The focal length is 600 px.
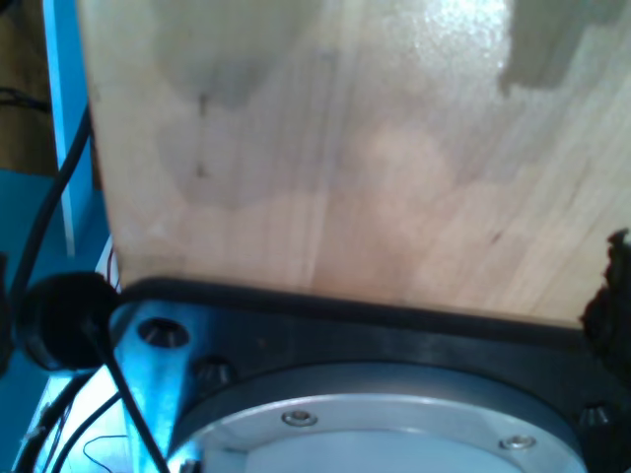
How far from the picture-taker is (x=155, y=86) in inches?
3.93

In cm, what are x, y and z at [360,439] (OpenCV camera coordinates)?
(1.1, 4.7, 14.1)

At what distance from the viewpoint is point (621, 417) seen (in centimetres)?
15.8

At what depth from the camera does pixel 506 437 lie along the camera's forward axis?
5.85 inches

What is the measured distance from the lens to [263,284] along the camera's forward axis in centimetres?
13.4

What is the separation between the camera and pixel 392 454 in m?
0.139

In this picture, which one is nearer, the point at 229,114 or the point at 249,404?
the point at 229,114

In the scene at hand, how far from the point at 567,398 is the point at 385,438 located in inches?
1.90

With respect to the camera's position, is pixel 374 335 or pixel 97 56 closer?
pixel 97 56

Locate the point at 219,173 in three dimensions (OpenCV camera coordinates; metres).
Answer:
(-0.018, -0.012, 0.112)

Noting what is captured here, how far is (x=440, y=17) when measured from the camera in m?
0.090

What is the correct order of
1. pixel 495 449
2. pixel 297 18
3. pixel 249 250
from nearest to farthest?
1. pixel 297 18
2. pixel 249 250
3. pixel 495 449

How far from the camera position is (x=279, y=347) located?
5.54 inches

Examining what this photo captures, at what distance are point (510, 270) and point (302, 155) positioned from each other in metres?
0.052

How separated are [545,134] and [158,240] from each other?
0.254 ft

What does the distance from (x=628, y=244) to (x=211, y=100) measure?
8.6cm

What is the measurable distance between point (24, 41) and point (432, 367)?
3.313 ft

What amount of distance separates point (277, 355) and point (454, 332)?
0.041 meters

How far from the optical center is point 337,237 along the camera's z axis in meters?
0.123

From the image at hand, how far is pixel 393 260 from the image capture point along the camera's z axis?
0.127m

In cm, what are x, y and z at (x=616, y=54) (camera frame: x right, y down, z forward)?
(4.6, -2.8, 9.3)

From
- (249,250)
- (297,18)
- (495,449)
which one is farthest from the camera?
(495,449)

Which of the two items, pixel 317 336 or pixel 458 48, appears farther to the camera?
pixel 317 336
